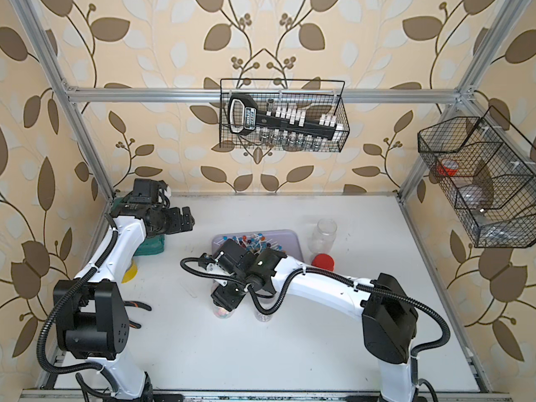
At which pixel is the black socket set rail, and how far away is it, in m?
(243, 117), 0.876 m
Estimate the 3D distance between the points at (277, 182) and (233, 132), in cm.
36.1
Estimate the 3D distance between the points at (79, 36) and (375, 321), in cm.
98.2
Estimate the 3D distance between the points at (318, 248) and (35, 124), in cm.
93.0
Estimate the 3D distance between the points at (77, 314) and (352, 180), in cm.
104.6
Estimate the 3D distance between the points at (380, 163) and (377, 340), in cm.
83.7
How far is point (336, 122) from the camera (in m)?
0.825
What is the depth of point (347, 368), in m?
0.825
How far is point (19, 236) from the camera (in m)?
0.770
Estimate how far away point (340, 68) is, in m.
0.885
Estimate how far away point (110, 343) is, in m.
0.477
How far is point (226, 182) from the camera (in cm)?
122.5
